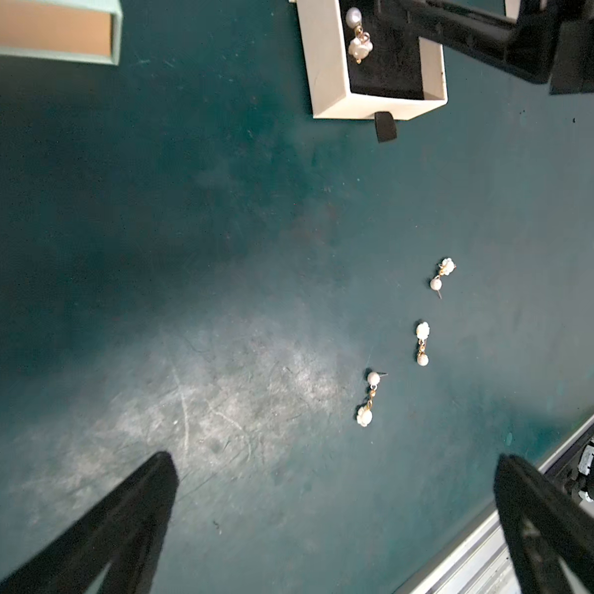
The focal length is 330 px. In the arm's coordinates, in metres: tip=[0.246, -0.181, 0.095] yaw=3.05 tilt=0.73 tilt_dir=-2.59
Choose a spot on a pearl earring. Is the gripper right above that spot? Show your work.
Pearl earring: pixel (422, 330)
Going straight down, the gripper lands at: (237, 389)
Error right in the image ≈ 0.132 m
Error up in the image ≈ 0.014 m
Image right, in the arm's axes = (cos(yaw), sin(yaw)) = (cos(3.05), sin(3.05)) = (-0.996, 0.091)
Image up, in the arm's axes = (-sin(yaw), cos(yaw)) = (-0.091, -0.996)
Move = error right × image right + error up × image up = 0.132 × (-0.996, 0.091) + 0.014 × (-0.091, -0.996) = (-0.133, -0.002) m
Goal = tip + move = (0.246, -0.181) + (-0.133, -0.002) = (0.113, -0.183) m
Length of the move = √((-0.133)² + (-0.002)²) = 0.133 m
Lined up (within 0.02 m)? 0.133 ≥ 0.02, so no
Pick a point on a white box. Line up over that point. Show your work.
White box: pixel (336, 104)
Going straight down, the gripper lands at: (237, 389)
Error right in the image ≈ 0.043 m
Error up in the image ≈ 0.131 m
Image right, in the arm's axes = (cos(yaw), sin(yaw)) = (cos(3.05), sin(3.05)) = (-0.996, 0.091)
Image up, in the arm's axes = (-sin(yaw), cos(yaw)) = (-0.091, -0.996)
Move = error right × image right + error up × image up = 0.043 × (-0.996, 0.091) + 0.131 × (-0.091, -0.996) = (-0.055, -0.127) m
Goal = tip + move = (0.246, -0.181) + (-0.055, -0.127) = (0.191, -0.308) m
Length of the move = √((-0.055)² + (-0.127)²) = 0.138 m
Already lined up (within 0.02 m)? 0.138 ≥ 0.02, so no
